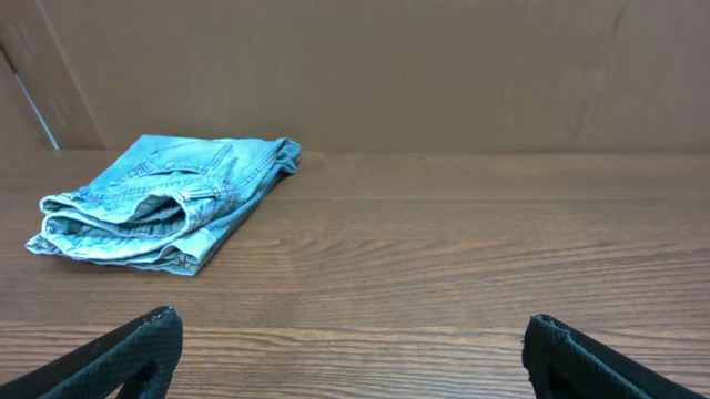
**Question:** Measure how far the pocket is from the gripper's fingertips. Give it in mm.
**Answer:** 447 mm

